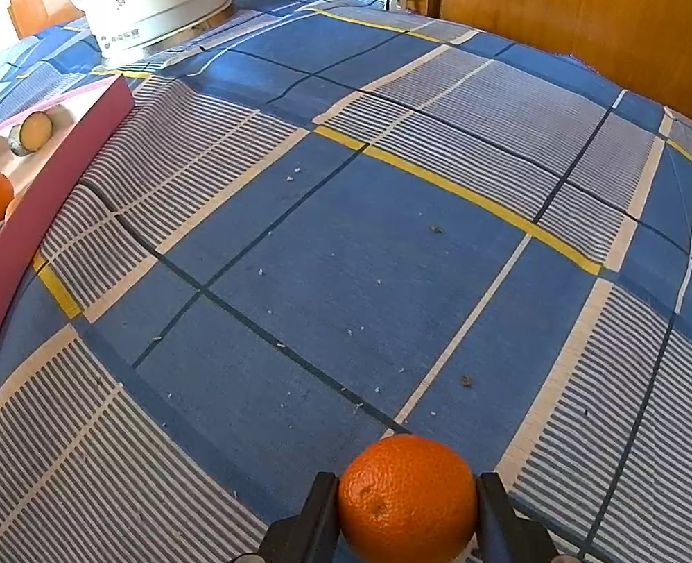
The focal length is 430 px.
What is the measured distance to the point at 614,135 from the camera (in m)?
0.224

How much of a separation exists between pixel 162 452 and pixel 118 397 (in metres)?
0.031

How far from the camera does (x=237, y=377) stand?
147 mm

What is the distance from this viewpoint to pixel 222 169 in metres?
0.217

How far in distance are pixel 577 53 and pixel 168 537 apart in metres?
0.432

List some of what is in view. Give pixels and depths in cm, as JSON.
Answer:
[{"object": "orange", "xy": [407, 514], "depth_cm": 8.7}, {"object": "blue checked cloth", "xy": [416, 233], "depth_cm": 18.1}]

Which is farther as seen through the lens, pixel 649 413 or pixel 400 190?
pixel 400 190

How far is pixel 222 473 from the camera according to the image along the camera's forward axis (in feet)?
0.416

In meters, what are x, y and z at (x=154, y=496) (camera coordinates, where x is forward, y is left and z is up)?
(0.122, 0.069, -0.069)

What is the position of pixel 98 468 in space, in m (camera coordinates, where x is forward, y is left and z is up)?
(0.128, 0.095, -0.062)

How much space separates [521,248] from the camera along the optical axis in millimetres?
173

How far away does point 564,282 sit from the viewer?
16.2 cm

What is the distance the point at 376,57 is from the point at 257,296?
211 millimetres

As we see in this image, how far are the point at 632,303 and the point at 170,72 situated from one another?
1.124ft

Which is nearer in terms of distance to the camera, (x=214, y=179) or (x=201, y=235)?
(x=201, y=235)

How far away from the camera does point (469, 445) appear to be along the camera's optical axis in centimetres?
12.6

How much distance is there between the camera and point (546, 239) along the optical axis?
6.89 inches

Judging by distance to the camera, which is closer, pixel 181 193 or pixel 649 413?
pixel 649 413
